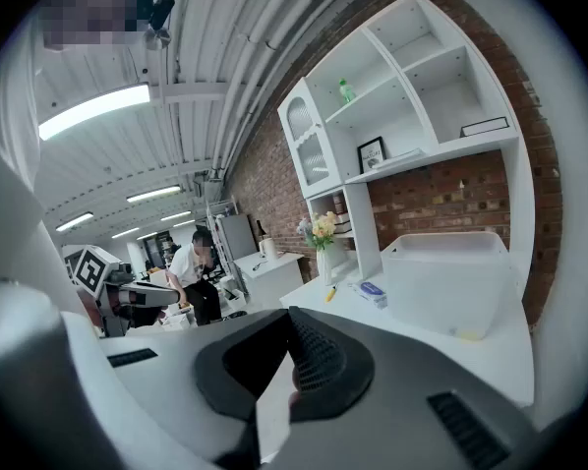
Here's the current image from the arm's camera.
What's the straight distance from pixel (321, 180) over to pixel (253, 174) (m)? Round it. -> About 1.7m.
What's the straight distance from pixel (379, 310) over to pixel (254, 184) (m)? Round it. -> About 2.3m.
What's the straight distance from pixel (190, 188) over to pixel (152, 214) (m)? Round it. -> About 1.3m.
